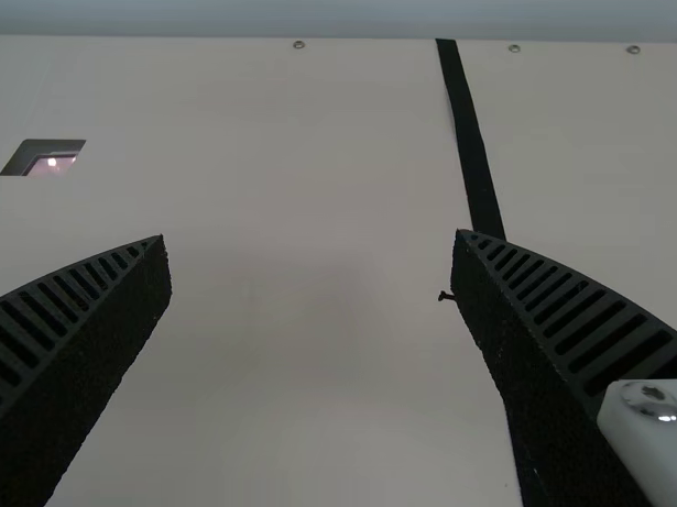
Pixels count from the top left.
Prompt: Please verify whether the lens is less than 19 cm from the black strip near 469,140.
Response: no

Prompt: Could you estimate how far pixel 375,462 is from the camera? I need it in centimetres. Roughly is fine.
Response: 24 cm

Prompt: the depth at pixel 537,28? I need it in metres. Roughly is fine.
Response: 0.54 m

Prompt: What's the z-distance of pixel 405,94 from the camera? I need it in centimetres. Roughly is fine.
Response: 45 cm

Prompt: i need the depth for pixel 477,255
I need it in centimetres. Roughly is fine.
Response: 10 cm

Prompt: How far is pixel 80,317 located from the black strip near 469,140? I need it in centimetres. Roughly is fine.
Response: 39 cm

